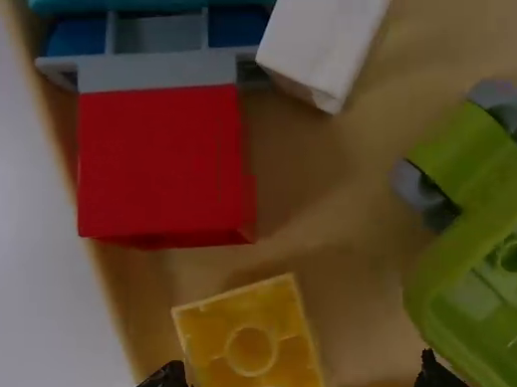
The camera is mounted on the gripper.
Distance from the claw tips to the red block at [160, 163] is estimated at 6.0 centimeters.
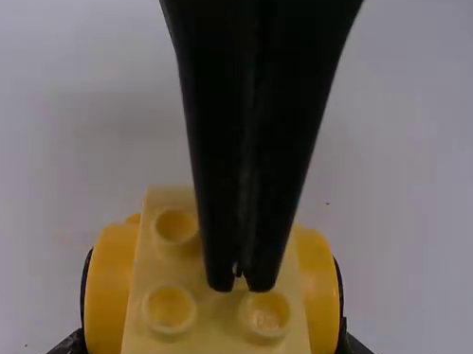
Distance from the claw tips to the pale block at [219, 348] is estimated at 3.4 centimeters.
